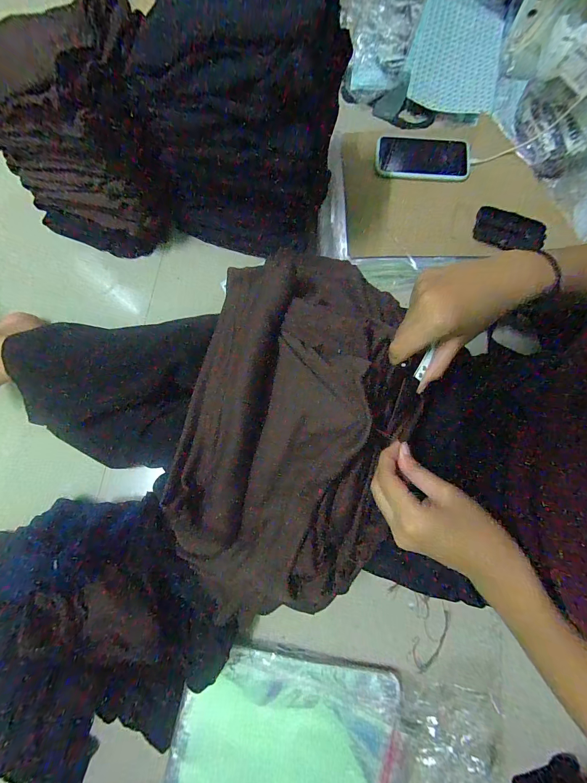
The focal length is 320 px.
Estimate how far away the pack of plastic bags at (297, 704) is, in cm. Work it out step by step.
Edge pixels: (180, 712), (400, 712)
Actual size ≈ 27.2 cm
Size in pixels = 400 - 180 = 220 px
Depth = focal length × actual size / size in pixels = 320 × 27.2 / 220 = 39.6 cm
